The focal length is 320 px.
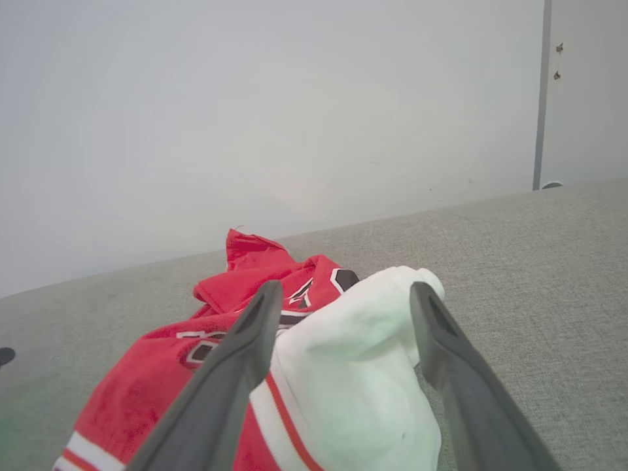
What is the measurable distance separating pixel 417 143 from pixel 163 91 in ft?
1.289

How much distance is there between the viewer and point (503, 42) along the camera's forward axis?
40.9 cm

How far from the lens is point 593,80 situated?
0.433m

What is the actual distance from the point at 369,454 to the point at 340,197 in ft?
1.453

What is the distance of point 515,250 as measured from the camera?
25.3 cm

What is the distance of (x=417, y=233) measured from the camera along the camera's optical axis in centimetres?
31.8

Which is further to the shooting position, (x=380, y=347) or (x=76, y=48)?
(x=76, y=48)

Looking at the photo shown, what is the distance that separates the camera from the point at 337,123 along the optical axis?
491mm

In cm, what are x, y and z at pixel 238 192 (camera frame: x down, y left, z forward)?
(-7.3, 12.9, 56.9)

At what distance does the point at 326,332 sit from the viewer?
0.136 metres

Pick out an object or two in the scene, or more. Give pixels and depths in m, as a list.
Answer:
- white sleeve [350, 366]: 0.143 m

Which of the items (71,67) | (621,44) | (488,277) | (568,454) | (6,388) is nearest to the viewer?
(568,454)

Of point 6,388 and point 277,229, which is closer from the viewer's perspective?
point 6,388

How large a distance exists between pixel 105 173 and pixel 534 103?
0.700m

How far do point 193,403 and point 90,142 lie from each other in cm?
62.8

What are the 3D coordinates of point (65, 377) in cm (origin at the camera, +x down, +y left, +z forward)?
(12.0, 20.9, 28.4)

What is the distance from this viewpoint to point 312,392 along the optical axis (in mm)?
137

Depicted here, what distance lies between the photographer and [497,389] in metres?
0.064
